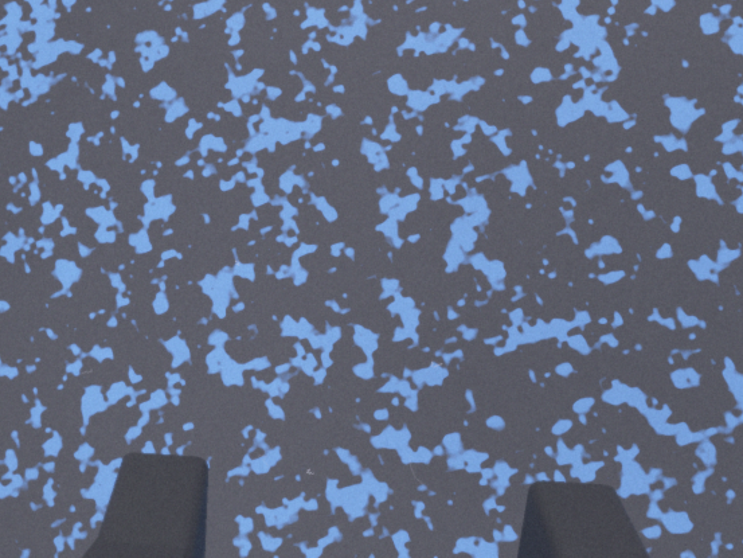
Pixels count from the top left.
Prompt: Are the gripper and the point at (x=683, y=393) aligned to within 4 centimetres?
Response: no

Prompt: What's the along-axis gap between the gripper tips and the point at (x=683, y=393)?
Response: approx. 8.8 centimetres

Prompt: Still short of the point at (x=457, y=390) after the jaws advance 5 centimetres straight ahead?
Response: yes

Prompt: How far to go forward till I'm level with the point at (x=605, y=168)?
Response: approx. 11.0 centimetres

